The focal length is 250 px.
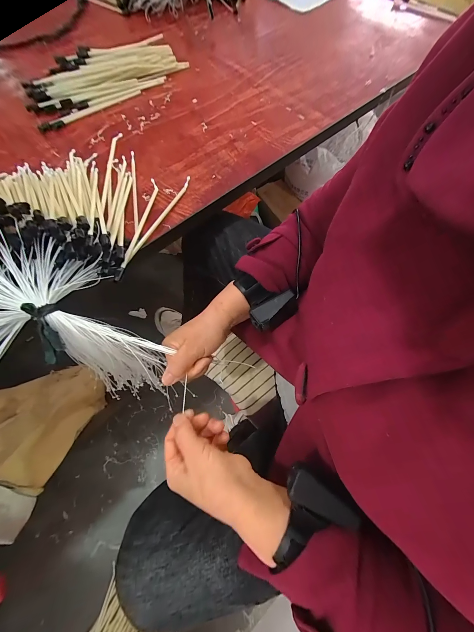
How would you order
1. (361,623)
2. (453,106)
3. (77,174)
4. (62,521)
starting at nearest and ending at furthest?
(453,106), (361,623), (77,174), (62,521)

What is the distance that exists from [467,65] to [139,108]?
57.9cm

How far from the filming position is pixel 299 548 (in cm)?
21.2

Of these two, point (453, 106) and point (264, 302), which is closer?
point (453, 106)

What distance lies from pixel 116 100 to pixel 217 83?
0.736 ft

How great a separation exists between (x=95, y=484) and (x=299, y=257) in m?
0.95

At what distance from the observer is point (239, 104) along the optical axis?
52.7 centimetres

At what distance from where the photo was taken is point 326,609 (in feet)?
0.65

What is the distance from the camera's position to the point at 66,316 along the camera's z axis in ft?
1.03

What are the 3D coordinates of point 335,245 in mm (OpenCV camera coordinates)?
(81, -58, 202)

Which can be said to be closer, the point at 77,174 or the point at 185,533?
the point at 185,533

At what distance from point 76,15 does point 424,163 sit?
3.883ft

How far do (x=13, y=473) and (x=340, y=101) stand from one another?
1.09m

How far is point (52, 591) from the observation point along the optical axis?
723mm

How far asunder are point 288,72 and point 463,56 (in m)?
0.60

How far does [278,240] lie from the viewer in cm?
35.1

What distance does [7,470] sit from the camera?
0.54m

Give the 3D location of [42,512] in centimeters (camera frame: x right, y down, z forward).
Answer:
(-59.1, 59.8, 75.4)

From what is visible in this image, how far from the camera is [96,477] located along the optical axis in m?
0.81

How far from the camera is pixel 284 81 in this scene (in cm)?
55.6

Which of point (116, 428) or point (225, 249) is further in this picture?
point (116, 428)

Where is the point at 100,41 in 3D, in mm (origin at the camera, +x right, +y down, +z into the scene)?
(-401, -810, 719)

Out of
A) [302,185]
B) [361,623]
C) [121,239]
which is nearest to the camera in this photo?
[361,623]
